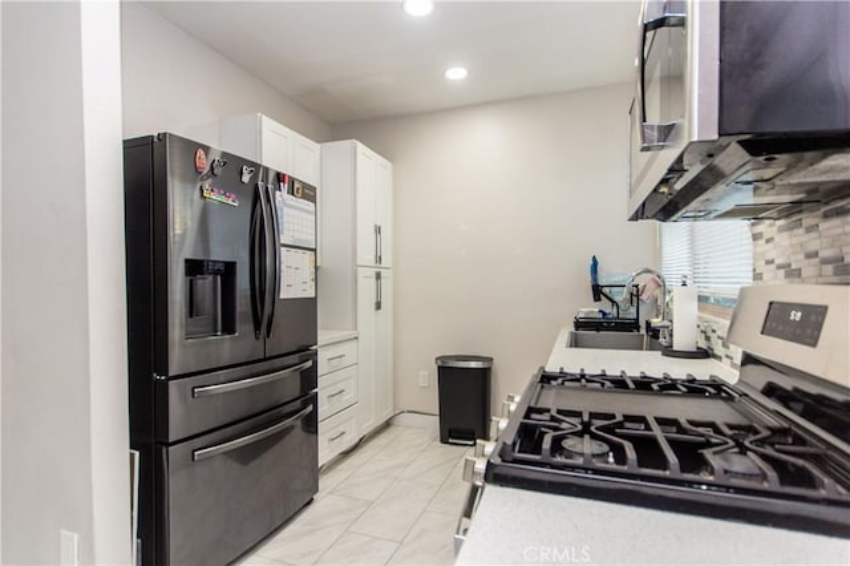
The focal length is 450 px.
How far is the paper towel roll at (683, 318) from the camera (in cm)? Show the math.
Edge pixels: (685, 285), (684, 351)
Real span: about 24.9 cm
Span in pixels = sqrt((685 - 684)^2 + (351 - 285)^2) = 66 px
Depth = focal length * real span / span in pixels = 450 * 24.9 / 66 = 169.8 cm
